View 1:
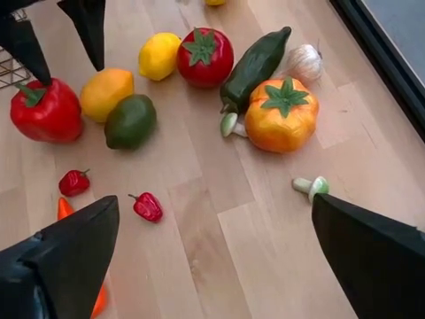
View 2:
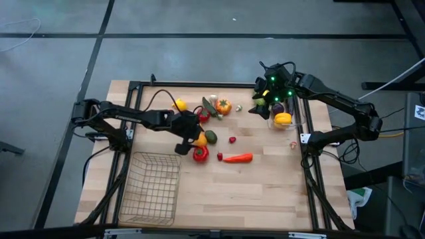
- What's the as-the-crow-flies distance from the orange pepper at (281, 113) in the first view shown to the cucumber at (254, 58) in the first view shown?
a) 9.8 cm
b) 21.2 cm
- a)
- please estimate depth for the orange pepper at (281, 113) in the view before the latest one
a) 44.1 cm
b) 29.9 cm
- b)
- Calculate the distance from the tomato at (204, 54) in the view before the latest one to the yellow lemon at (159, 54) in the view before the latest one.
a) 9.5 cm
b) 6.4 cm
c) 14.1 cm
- b)
